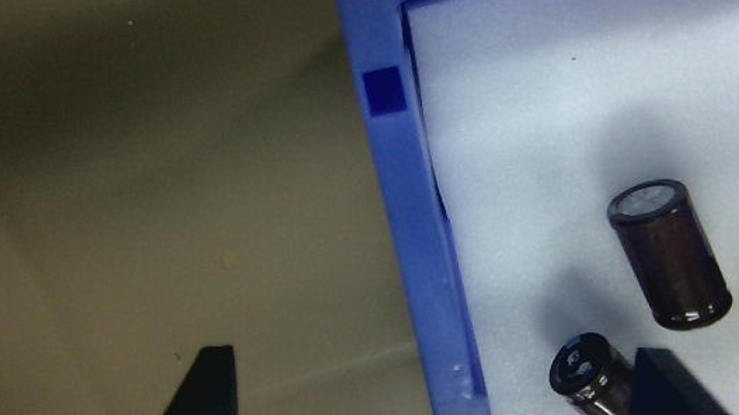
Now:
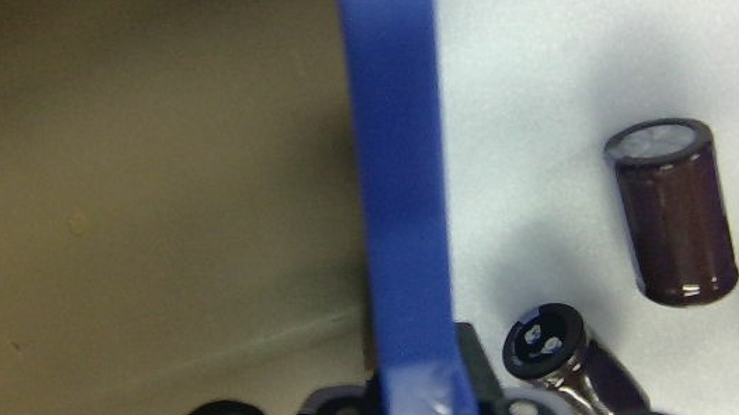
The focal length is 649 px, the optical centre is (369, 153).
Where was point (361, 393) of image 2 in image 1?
on the gripper
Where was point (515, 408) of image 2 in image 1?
on the gripper
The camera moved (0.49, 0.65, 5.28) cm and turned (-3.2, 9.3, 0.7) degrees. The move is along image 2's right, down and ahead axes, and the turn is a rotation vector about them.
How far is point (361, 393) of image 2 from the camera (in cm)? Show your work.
Same point in image 1: it moves with the camera, so can't triangulate
Estimated depth ≈ 12.0 cm
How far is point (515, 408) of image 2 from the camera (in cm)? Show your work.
Same point in image 1: it moves with the camera, so can't triangulate
Estimated depth ≈ 11.5 cm
